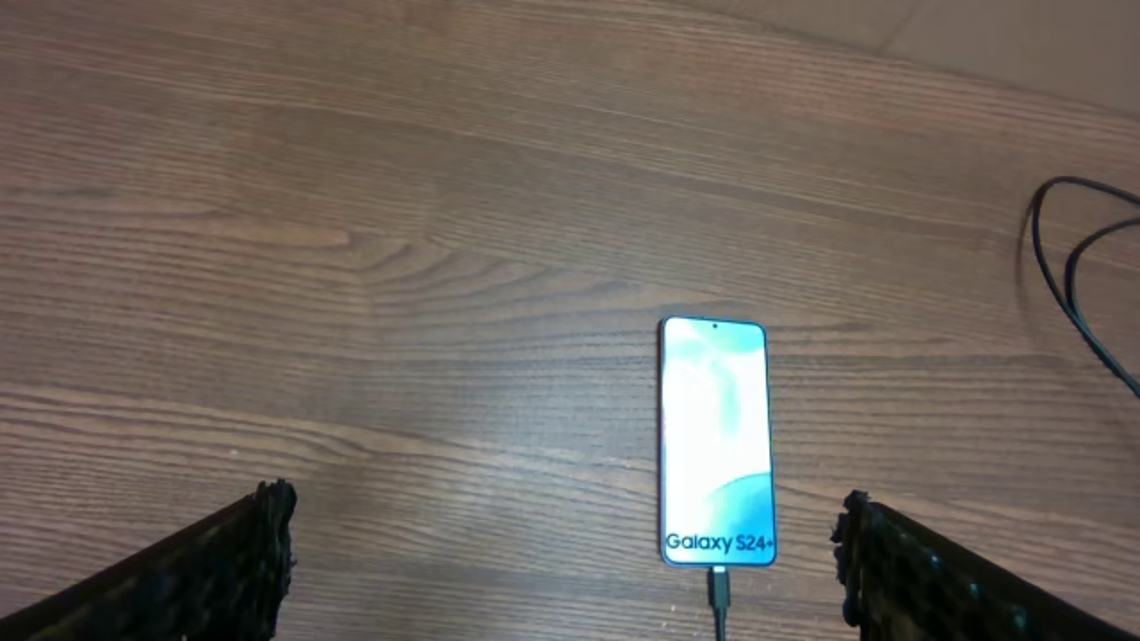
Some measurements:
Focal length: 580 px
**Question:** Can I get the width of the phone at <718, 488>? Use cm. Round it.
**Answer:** About 7 centimetres, judging by the image.

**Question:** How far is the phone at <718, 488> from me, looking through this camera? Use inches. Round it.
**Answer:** Depth: 14 inches.

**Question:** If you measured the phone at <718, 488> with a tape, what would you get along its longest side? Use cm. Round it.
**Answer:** Around 16 centimetres, longest side.

